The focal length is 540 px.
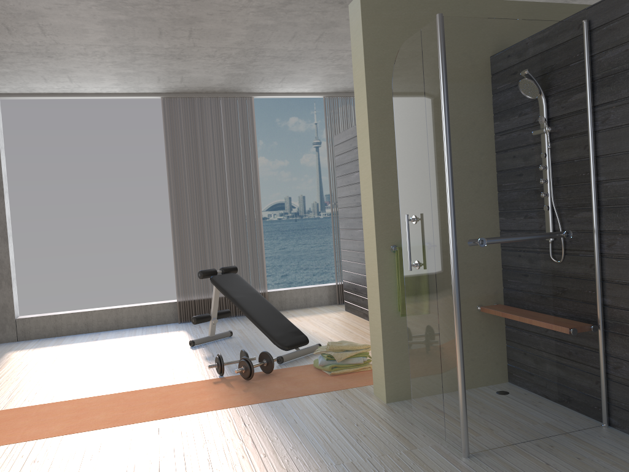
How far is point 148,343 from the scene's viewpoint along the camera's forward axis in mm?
5587

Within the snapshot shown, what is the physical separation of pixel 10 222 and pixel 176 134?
215cm

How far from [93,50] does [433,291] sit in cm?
377

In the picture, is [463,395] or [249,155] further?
[249,155]

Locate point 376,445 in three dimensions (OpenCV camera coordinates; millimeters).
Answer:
(315, 1069, 2777)

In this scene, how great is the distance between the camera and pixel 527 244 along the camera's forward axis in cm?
265

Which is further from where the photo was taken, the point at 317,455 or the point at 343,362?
the point at 343,362

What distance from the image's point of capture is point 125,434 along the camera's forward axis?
3168 millimetres

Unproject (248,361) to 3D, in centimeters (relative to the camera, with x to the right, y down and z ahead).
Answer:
(-49, 92, 401)

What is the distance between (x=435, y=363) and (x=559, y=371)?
61 cm

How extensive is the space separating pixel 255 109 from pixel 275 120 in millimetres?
1609

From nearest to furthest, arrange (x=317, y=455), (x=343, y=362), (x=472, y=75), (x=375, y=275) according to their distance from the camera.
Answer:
(x=472, y=75)
(x=317, y=455)
(x=375, y=275)
(x=343, y=362)

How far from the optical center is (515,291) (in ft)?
8.64

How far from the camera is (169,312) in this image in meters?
6.64

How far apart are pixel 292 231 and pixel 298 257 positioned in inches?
71.7

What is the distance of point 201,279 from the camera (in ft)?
21.9

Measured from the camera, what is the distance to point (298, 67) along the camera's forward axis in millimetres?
5772

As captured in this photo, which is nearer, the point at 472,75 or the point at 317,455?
the point at 472,75

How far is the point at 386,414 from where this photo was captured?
3196 mm

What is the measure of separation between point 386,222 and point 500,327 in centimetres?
101

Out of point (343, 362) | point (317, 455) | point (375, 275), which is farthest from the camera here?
point (343, 362)

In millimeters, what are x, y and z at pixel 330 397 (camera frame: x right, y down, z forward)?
(103, 1055, 3565)

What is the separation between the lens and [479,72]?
256 cm
